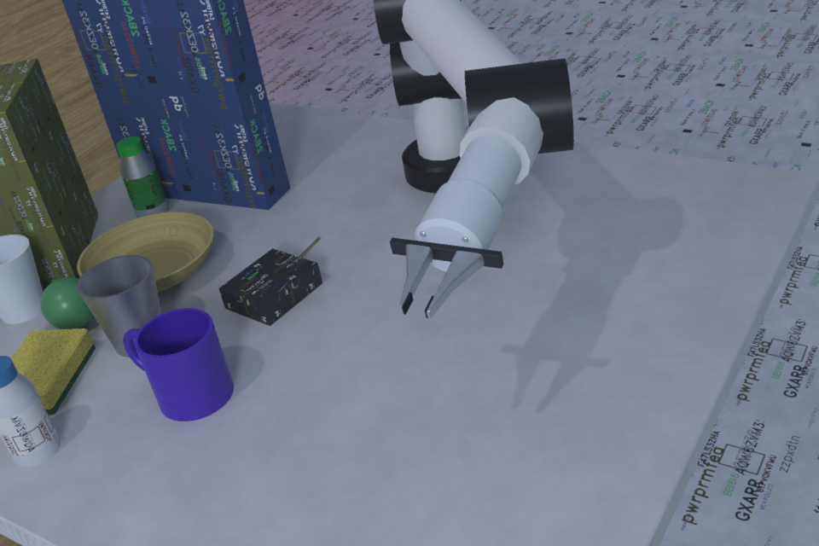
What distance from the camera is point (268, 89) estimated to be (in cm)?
347.5

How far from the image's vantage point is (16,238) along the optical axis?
3.374ft

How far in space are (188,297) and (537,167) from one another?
0.449 m

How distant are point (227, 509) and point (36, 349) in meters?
0.312

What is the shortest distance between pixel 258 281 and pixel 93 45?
0.391m

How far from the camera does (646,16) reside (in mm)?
3516

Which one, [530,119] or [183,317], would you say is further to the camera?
[183,317]

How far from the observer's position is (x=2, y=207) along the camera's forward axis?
1.018 meters

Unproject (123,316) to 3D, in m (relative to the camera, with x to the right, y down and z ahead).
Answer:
(-0.280, 0.042, 0.906)

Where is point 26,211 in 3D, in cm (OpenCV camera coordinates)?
(-42.4, -6.8, 102.3)

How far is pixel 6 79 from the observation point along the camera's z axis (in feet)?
3.423

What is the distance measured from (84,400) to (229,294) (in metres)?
0.177

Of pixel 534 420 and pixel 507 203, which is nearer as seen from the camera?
pixel 534 420

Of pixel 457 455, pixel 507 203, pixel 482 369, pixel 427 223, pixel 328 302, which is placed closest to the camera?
pixel 427 223

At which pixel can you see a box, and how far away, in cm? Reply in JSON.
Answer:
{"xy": [270, 286], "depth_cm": 96.3}

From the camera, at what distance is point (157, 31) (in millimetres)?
1066

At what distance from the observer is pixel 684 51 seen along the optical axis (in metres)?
3.197

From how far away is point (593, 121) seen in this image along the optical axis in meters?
2.863
